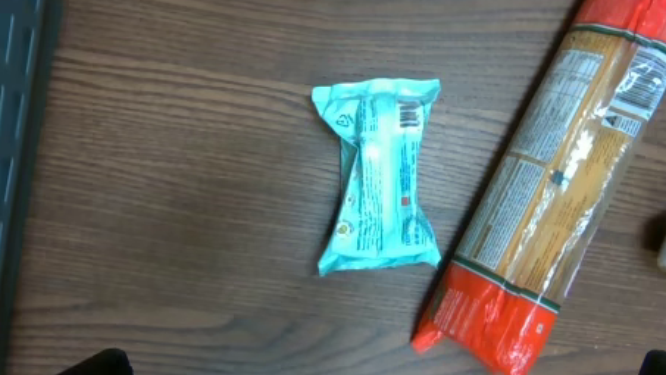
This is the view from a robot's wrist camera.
Prompt: What's the depth to pixel (x=381, y=263)? Reply in plain English.
Response: Looks like 0.31 metres.

Prompt: What's the camera's distance to pixel (x=455, y=56)? Reply in plain English.
Response: I'd estimate 0.34 metres.

Prompt: Who's farther from the camera here, pixel (x=557, y=297) or pixel (x=240, y=313)? Reply in plain English.
Response: Pixel (x=240, y=313), by depth.

Prompt: What's the z-distance of pixel (x=419, y=344) from the camera? Reply in plain English.
Response: It's about 0.32 metres away.

